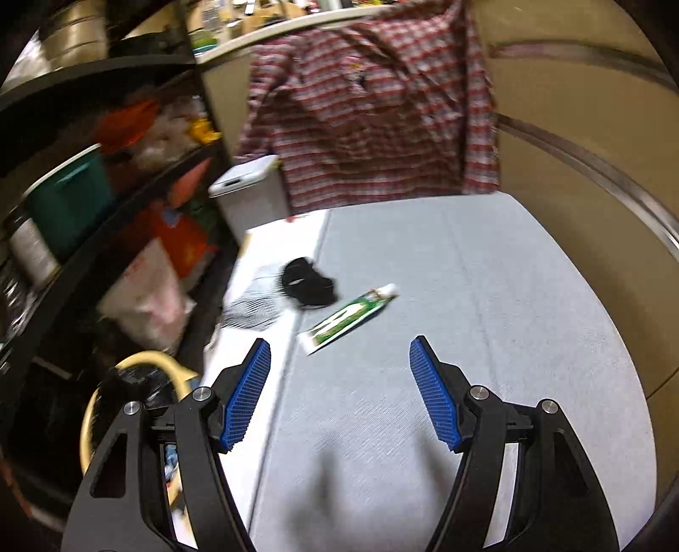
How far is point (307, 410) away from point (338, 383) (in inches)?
1.49

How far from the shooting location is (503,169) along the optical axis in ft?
1.56

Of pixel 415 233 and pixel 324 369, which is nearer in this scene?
pixel 324 369

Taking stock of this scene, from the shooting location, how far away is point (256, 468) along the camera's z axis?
16.9cm

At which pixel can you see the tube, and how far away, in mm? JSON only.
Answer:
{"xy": [350, 319], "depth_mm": 269}

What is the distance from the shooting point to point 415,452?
16.2 cm

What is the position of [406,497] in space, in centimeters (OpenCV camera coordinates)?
(4.9, 16.0, 13.6)

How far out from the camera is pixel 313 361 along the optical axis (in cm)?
24.5

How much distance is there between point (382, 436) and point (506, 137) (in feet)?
1.95

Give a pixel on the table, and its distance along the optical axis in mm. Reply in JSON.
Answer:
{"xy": [488, 297], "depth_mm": 256}

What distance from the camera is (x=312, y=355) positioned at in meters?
0.25

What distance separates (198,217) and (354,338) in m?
0.81

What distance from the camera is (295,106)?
0.73m

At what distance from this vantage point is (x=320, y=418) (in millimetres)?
200

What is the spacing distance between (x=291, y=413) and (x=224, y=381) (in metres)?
0.15

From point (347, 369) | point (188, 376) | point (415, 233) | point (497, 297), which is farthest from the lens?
point (415, 233)

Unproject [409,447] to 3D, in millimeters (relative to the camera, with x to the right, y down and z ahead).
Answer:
(54, 131, 166)

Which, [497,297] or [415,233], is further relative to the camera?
[415,233]

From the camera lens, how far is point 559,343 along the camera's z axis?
18.9cm
